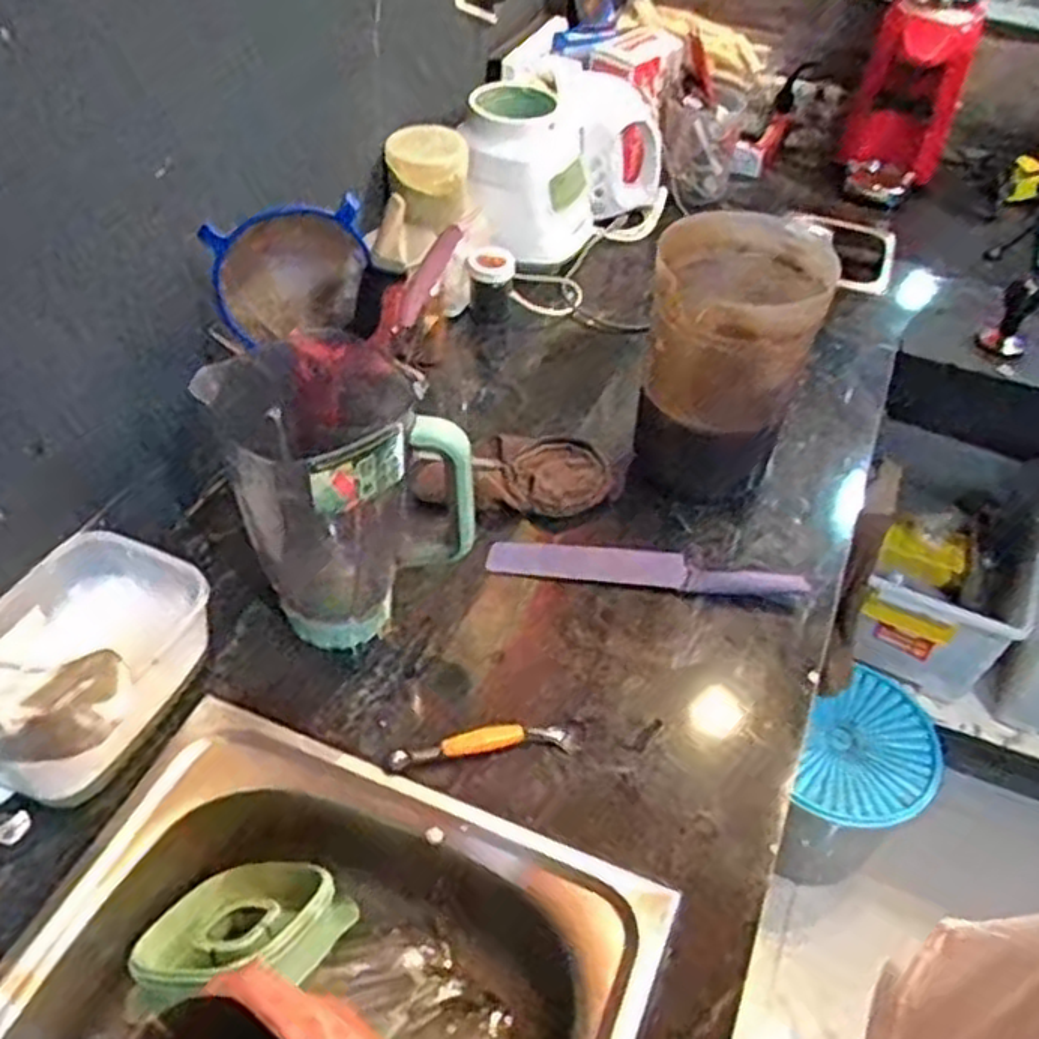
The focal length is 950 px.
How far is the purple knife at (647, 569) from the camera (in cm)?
88.5
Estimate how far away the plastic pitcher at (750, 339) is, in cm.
90.8
